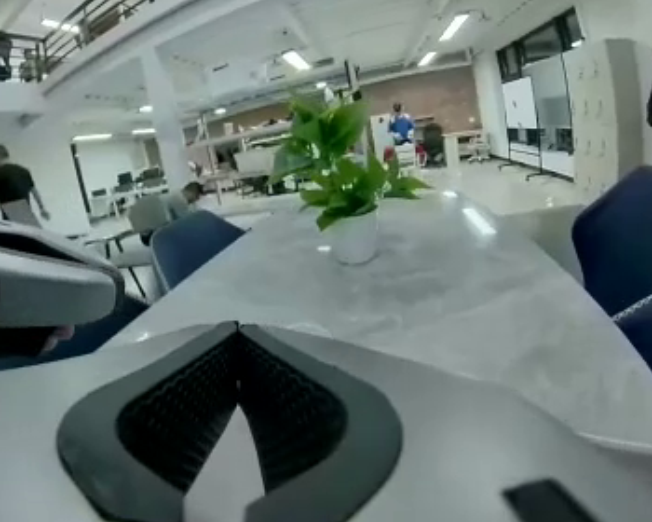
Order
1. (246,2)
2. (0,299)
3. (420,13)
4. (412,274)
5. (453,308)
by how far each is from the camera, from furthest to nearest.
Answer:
(420,13)
(246,2)
(412,274)
(453,308)
(0,299)

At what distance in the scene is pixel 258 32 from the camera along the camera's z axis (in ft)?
9.42

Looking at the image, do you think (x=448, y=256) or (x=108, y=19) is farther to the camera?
(x=108, y=19)

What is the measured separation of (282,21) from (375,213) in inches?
147.36

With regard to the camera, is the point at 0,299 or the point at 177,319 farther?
the point at 177,319

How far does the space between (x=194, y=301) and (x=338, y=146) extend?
0.37 meters

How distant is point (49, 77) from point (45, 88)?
212 millimetres

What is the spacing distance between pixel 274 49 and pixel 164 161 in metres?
2.56

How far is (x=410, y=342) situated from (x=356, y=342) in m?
0.06

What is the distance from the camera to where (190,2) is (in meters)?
1.77

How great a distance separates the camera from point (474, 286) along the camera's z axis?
17.00 inches

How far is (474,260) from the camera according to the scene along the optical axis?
0.50 meters

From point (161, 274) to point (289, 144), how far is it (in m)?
0.44

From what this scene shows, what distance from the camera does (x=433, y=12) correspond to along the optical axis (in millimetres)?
3129

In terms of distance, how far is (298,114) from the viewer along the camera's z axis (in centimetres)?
43.4

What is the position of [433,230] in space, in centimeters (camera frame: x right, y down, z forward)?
(24.3, -6.2, 65.1)

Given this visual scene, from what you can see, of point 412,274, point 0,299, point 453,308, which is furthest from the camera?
point 412,274

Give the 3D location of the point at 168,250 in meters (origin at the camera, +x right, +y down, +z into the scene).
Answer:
(-0.404, -0.012, 0.659)

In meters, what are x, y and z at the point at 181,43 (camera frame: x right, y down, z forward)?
(-1.488, -2.377, 2.186)

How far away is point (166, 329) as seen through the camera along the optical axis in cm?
40.6

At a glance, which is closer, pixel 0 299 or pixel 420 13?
pixel 0 299

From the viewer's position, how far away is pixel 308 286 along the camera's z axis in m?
0.51

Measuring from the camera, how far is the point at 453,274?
47.0 cm
